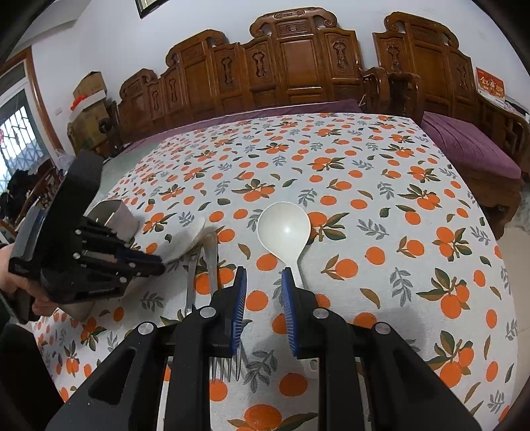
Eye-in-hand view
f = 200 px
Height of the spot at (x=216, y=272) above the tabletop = 0.000 metres.
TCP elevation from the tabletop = 0.054 metres.
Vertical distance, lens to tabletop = 0.169 metres.
